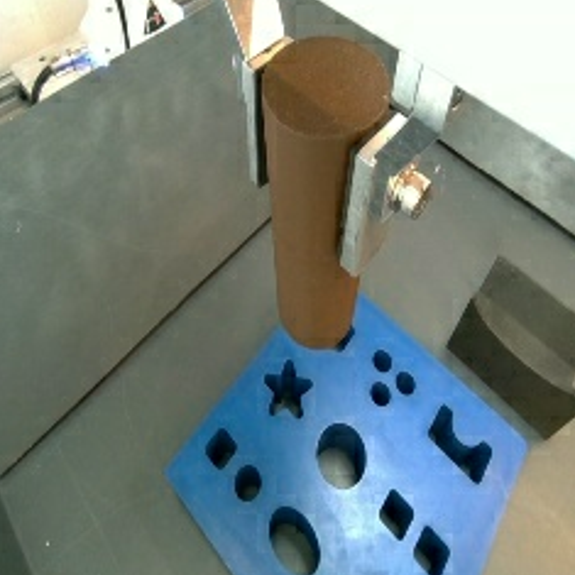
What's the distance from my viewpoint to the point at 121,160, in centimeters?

41 cm.

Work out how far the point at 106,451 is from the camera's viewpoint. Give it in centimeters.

38 cm.

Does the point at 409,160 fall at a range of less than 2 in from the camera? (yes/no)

No.

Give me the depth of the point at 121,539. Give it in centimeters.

35 cm.

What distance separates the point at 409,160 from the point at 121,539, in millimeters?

361 mm.

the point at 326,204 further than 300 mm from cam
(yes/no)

No.

